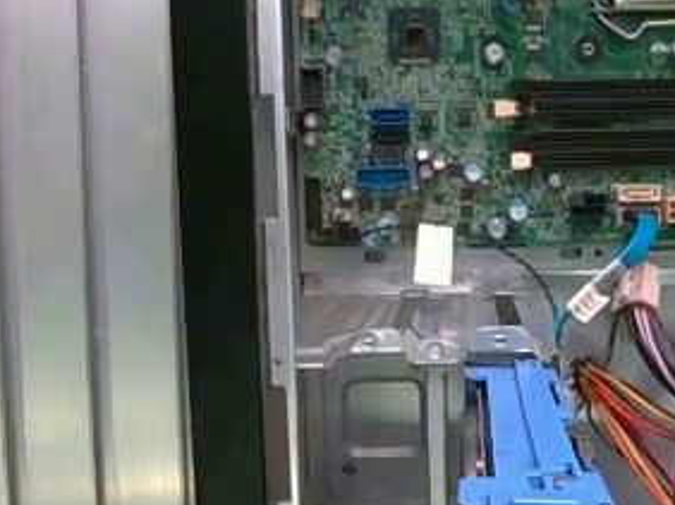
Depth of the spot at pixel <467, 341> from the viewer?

27.3 centimetres

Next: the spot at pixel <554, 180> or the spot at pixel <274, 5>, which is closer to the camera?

the spot at pixel <274, 5>

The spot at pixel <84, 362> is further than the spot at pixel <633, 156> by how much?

6.1 centimetres

